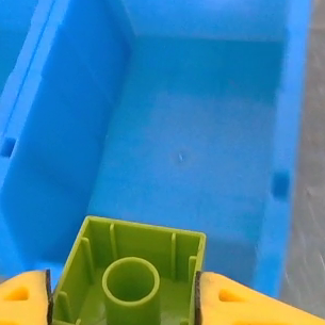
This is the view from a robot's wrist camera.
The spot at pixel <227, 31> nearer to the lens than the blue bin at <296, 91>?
No
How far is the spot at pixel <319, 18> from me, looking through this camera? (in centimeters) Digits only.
34.4
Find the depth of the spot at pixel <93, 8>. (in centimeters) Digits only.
28.5
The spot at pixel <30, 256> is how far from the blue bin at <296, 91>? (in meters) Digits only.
0.176
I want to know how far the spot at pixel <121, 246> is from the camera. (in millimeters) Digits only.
108
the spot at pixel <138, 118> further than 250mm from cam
Yes
